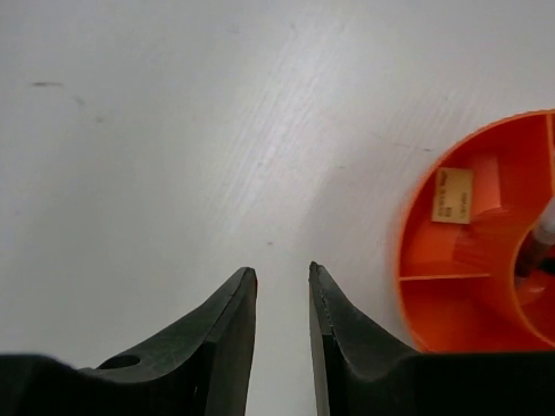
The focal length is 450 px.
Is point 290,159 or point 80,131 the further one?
point 80,131

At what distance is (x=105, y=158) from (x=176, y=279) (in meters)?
0.10

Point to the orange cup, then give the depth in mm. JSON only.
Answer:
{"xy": [423, 306], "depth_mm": 223}

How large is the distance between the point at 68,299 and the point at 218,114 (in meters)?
0.17

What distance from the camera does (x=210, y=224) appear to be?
1.040 feet

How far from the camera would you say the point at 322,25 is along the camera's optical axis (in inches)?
12.28

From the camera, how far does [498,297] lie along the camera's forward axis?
19.2cm

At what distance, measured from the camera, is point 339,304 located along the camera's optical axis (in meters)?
0.10

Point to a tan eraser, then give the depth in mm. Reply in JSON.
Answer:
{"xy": [454, 196], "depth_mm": 256}

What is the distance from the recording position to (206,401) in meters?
0.08

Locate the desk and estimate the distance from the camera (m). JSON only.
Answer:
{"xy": [160, 113], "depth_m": 0.325}

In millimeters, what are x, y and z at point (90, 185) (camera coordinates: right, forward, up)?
(-135, 330, 16)

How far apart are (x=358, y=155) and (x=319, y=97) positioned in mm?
49

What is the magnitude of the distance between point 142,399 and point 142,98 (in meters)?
0.31

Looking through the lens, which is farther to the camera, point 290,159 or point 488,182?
point 290,159

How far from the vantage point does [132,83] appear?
329 mm

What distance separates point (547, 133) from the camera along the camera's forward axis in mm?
200

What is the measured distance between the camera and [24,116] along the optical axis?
1.115 ft

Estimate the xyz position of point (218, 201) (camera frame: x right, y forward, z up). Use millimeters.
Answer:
(-41, 317, 4)
